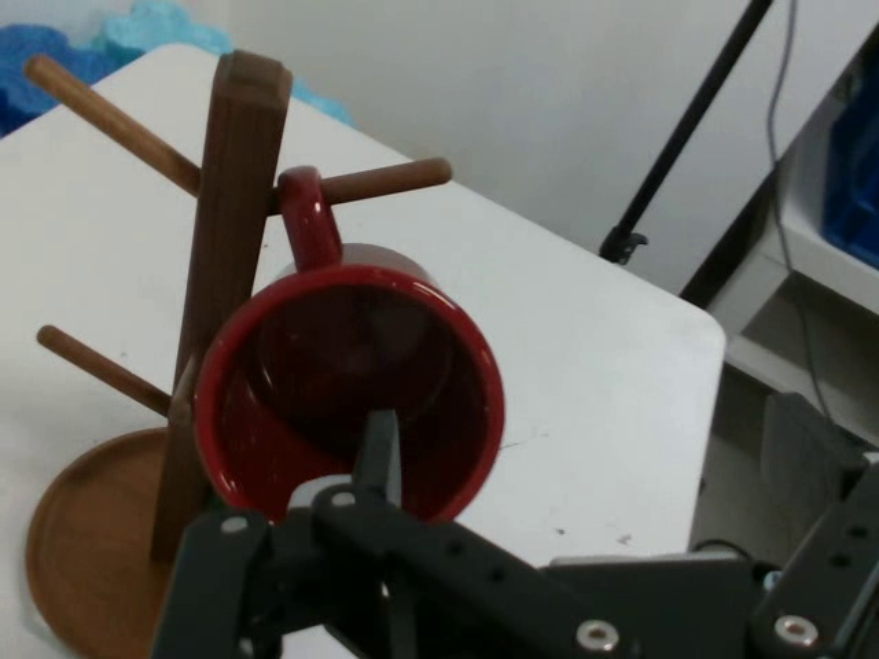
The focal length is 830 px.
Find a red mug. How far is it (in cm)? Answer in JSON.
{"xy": [352, 335], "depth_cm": 31.6}
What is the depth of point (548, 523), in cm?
55.8
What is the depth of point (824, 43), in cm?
96.9
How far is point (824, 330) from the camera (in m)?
1.46
